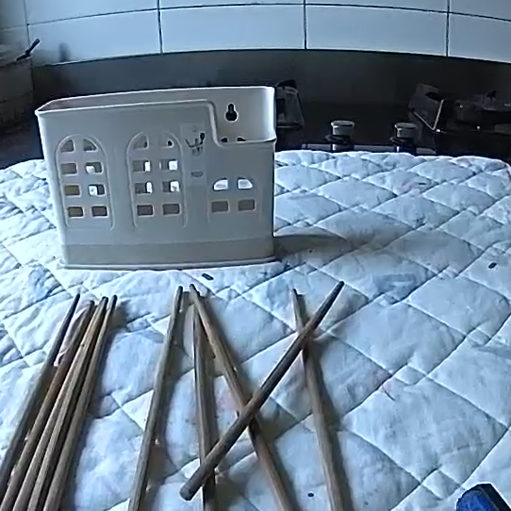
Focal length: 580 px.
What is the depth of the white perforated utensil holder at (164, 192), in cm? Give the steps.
Real span ≈ 18.7 cm
Edges: (50, 185), (274, 173)
Span in the image = sqrt((274 - 50)^2 + (185 - 173)^2) = 224 px
Distance = focal length * real span / span in the image = 580 * 18.7 / 224 = 48.4 cm
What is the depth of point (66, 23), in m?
1.212
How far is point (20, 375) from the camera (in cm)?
37.4
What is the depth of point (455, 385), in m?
0.343
